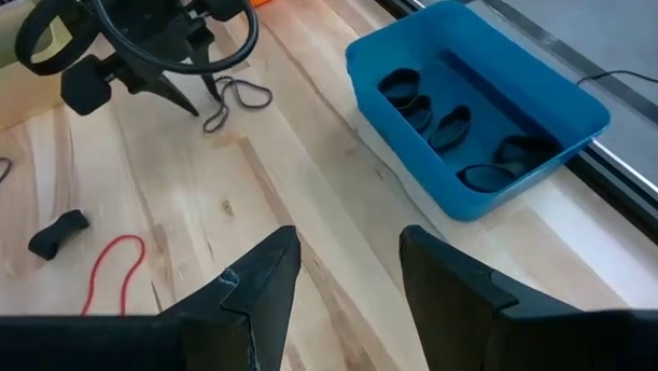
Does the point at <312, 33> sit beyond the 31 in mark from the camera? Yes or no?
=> No
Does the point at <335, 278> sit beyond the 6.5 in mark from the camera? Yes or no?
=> Yes
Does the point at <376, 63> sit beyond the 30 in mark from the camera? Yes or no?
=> No
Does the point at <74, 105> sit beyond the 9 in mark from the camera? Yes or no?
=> Yes
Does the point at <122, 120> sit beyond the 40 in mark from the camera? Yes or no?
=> No
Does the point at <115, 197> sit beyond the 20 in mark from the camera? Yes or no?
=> No
